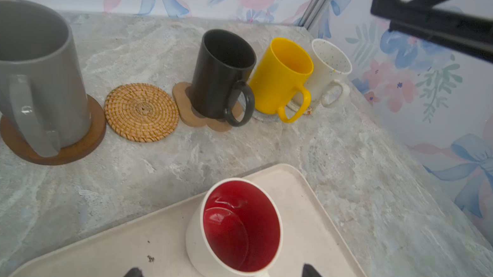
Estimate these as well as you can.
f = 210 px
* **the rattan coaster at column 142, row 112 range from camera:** 32.2 centimeters
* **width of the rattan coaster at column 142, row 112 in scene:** 10.5 centimeters
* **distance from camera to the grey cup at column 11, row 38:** 20.1 centimeters
